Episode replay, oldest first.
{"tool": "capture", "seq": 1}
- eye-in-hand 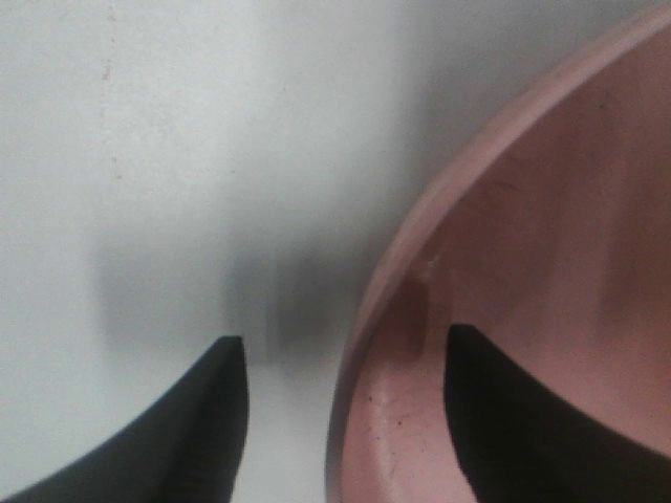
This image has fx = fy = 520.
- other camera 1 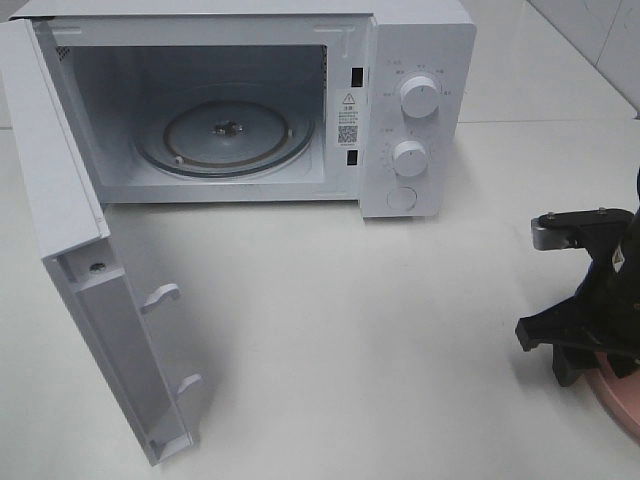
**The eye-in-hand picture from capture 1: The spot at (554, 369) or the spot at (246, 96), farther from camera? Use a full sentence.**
Depth comparison of the spot at (554, 369) and the spot at (246, 96): the farther is the spot at (554, 369).

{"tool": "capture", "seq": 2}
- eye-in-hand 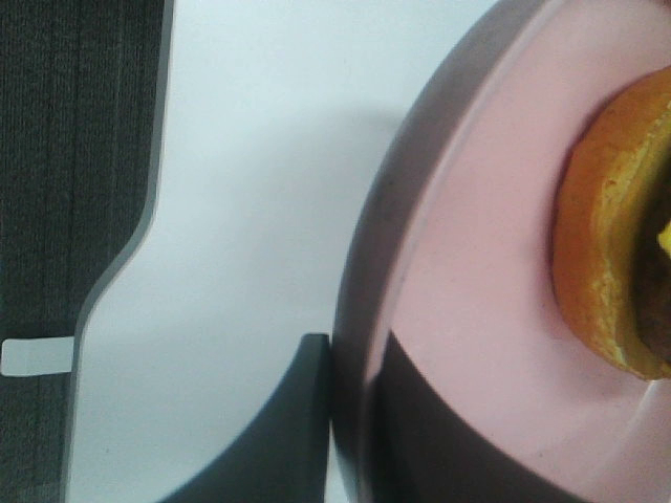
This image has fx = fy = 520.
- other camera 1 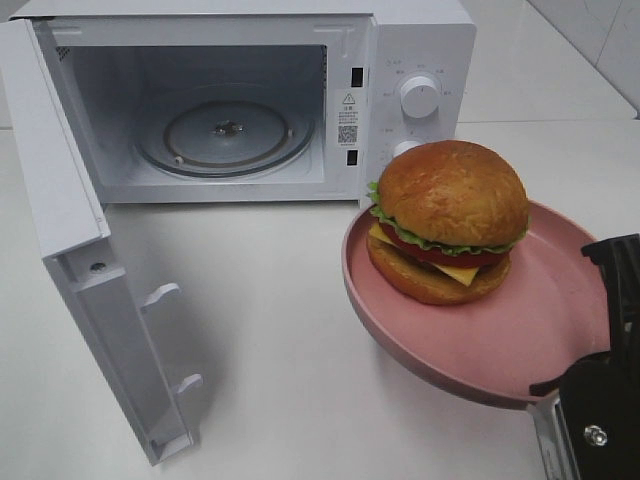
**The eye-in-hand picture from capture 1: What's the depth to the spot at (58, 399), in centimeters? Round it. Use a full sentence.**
The z-distance from the camera to the spot at (58, 399) is 13cm.

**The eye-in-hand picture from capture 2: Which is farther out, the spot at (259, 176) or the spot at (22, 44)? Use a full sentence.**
From the camera's viewpoint, the farther of the spot at (259, 176) and the spot at (22, 44) is the spot at (22, 44).

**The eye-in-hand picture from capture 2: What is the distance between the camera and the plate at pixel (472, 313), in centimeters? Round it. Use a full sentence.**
From where the picture was taken, the plate at pixel (472, 313) is about 14cm away.

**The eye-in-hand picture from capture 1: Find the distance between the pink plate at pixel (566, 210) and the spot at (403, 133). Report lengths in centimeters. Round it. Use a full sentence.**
From the pink plate at pixel (566, 210) to the spot at (403, 133) it is 4cm.

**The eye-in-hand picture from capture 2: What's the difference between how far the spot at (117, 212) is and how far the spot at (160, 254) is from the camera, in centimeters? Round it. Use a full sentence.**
The difference in camera distance, the spot at (117, 212) minus the spot at (160, 254), is 55cm.

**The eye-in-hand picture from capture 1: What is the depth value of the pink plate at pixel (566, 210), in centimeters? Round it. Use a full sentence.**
The distance between the lens and the pink plate at pixel (566, 210) is 12cm.

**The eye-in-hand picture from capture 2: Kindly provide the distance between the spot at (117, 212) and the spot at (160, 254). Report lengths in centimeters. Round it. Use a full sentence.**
The spot at (117, 212) and the spot at (160, 254) sit about 60cm from each other.

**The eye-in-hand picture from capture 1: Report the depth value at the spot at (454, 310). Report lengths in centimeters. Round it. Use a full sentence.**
The scene depth at the spot at (454, 310) is 13cm.

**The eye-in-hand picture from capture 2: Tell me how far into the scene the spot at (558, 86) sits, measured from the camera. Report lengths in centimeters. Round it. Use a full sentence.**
The scene depth at the spot at (558, 86) is 13cm.

